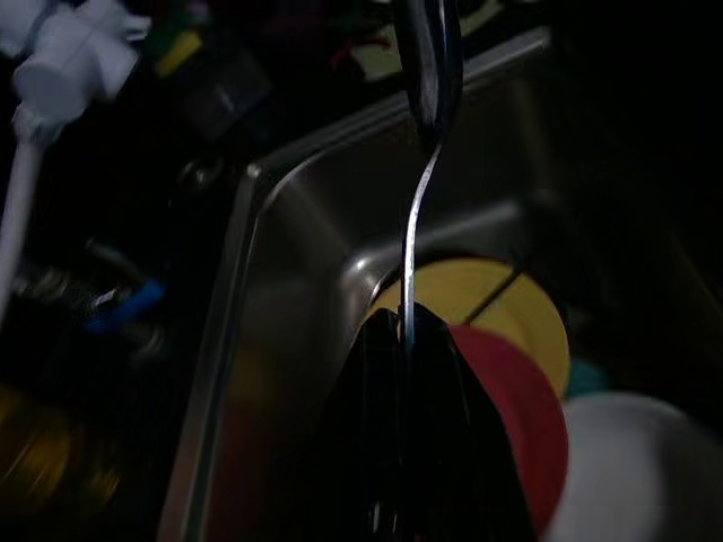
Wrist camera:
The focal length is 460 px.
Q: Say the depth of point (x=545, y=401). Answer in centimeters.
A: roughly 35.8 cm
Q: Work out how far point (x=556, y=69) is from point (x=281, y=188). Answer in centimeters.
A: roughly 29.1 cm
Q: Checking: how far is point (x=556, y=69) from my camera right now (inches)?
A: roughly 16.5 in
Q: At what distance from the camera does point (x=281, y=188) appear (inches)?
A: roughly 19.1 in
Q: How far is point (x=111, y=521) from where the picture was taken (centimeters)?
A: roughly 29.5 cm
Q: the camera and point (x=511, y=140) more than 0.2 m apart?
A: yep
